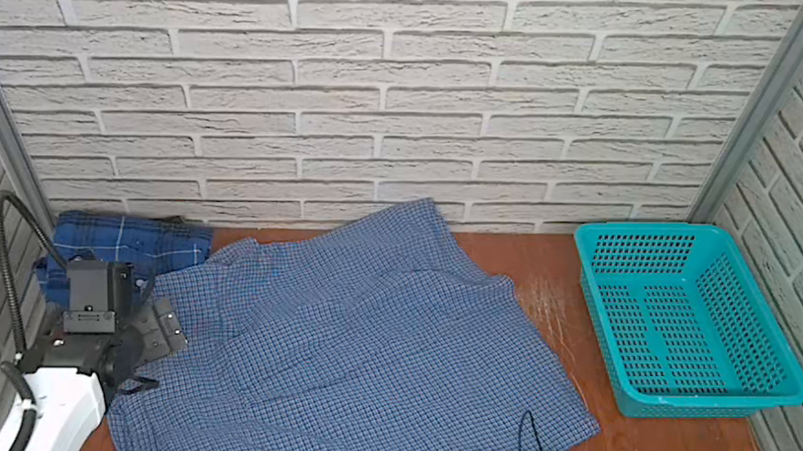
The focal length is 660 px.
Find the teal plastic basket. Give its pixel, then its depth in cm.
(682, 327), 112.7 cm
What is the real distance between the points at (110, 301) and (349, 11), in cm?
56.1
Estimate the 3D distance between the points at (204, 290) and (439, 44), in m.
0.520
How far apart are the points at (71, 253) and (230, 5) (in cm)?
44.9
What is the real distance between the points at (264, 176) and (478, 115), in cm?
38.0
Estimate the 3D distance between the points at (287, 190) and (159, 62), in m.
0.303
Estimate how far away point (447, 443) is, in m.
0.960
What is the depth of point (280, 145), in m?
1.131
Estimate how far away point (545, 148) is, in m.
1.145
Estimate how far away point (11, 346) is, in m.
1.133
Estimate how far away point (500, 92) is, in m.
1.063
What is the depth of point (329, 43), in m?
0.996
